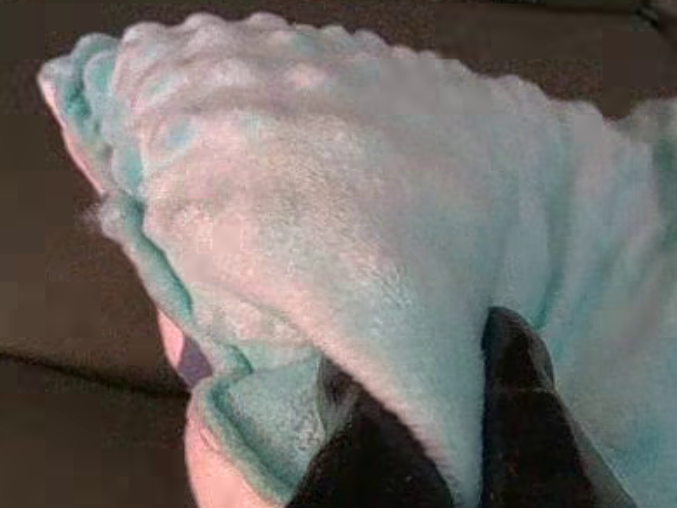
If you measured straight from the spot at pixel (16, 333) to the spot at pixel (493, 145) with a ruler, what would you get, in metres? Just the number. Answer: 0.245
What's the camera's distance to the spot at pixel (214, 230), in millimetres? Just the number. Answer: 97
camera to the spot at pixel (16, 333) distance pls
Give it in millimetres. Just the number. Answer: 300
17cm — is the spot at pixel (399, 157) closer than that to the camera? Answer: Yes.
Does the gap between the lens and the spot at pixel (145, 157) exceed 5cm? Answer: Yes.
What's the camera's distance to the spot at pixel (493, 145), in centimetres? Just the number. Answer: 12.2
